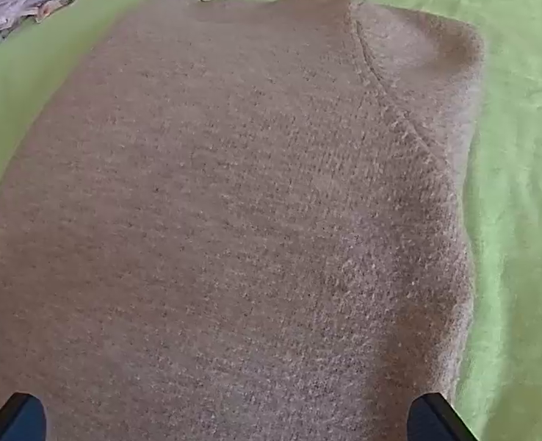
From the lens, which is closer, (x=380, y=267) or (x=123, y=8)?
(x=380, y=267)

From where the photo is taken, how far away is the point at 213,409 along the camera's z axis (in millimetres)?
146

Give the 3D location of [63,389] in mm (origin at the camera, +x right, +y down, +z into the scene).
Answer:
(-80, 65, 154)

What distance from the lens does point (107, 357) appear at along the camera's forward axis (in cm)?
15.9

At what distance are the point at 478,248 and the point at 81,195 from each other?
0.611 ft

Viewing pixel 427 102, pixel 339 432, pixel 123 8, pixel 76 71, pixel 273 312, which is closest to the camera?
pixel 339 432

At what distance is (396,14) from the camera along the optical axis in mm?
265

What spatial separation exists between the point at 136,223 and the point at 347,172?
3.40 inches

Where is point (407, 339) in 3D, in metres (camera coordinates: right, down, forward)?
(0.047, 0.039, 0.145)

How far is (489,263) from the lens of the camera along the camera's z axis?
200mm

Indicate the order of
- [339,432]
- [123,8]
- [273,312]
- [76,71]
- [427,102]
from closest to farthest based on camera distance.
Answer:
[339,432] → [273,312] → [427,102] → [76,71] → [123,8]

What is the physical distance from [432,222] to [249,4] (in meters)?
0.243

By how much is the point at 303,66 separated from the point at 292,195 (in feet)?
0.250

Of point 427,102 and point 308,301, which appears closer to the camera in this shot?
point 308,301

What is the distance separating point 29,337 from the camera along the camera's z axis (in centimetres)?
16.6

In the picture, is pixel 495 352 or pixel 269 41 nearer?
pixel 495 352

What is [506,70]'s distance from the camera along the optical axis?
0.924ft

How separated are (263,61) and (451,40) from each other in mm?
118

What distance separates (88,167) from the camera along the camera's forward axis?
0.622ft

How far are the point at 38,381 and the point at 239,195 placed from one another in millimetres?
111

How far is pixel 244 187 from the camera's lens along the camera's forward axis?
17.6 cm

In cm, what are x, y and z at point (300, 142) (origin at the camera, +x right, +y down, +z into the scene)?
(1.2, -3.1, 18.2)

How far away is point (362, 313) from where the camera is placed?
155mm
